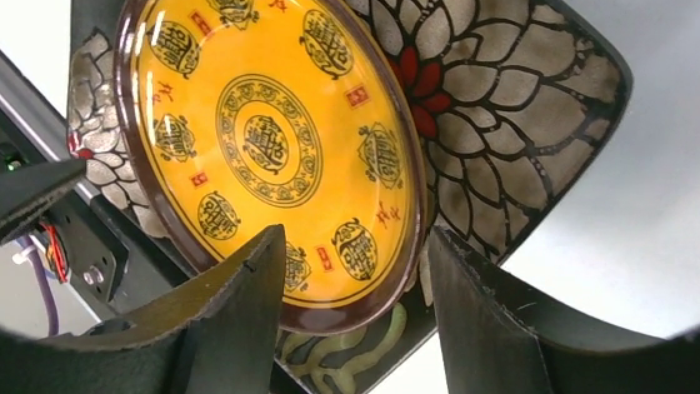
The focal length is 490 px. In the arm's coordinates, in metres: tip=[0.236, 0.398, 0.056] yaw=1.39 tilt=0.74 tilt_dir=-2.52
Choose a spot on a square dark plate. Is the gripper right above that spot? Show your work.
Square dark plate: pixel (518, 114)
Going straight down, the gripper lands at: (392, 208)
Gap right in the image: about 0.039 m
Gap up in the image: about 0.039 m
Image right, in the arm's axes = (cos(yaw), sin(yaw)) = (cos(1.39), sin(1.39)) = (0.180, 0.984)
Image up, in the arm's axes = (-sin(yaw), cos(yaw)) = (-0.984, 0.180)
Move = gap right * image right + gap up * image up = 0.039 * (0.180, 0.984) + 0.039 * (-0.984, 0.180) = (-0.031, 0.045) m
New position = tip + move = (0.236, 0.398) + (-0.031, 0.045) = (0.205, 0.443) m
Distance to move = sqrt((-0.031)^2 + 0.045^2) = 0.055 m
Lined up (within 0.02 m)? 0.055 >= 0.02, so no
